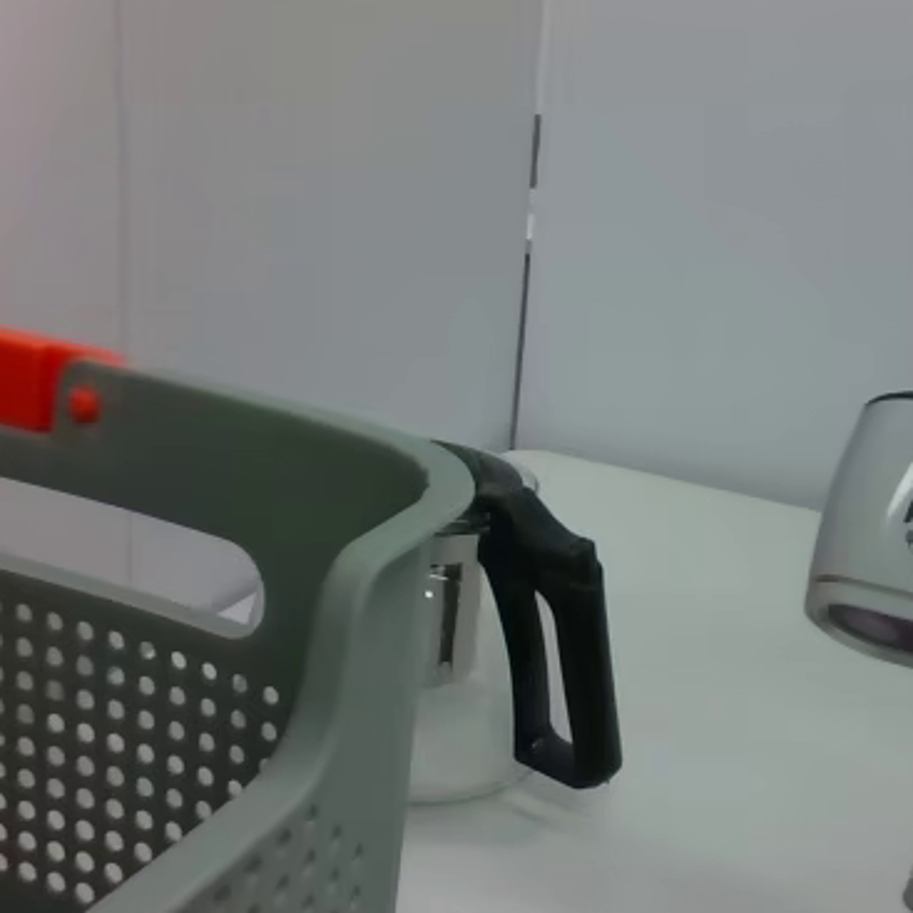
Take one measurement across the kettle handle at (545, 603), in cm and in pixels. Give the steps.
True span ≈ 11.6 cm
Edges: (515, 473), (587, 786)
Span in the image = sqrt((587 - 515)^2 + (786 - 473)^2) = 321 px
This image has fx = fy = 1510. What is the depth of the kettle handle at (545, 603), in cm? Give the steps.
Distance from the camera = focal length * true span / span in the image = 1510 * 11.6 / 321 = 54.6 cm
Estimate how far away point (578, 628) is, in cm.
52.3
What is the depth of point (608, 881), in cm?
53.0
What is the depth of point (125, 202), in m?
0.59
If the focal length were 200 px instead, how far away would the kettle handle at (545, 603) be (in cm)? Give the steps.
Distance from the camera = focal length * true span / span in the image = 200 * 11.6 / 321 = 7.2 cm
